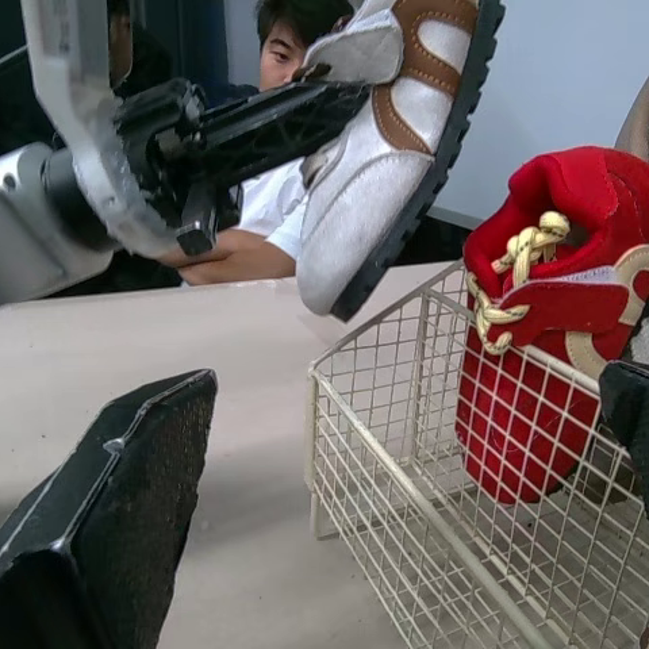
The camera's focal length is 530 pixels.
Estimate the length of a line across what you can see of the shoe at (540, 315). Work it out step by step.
True size ≈ 15.1 cm
Edge pixels: (466, 467), (620, 152)
Size in the image = √((620 − 466)² + (467 − 152)²) = 351 px
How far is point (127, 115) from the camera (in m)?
0.205
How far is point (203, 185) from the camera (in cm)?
22.1
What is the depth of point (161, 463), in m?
0.075
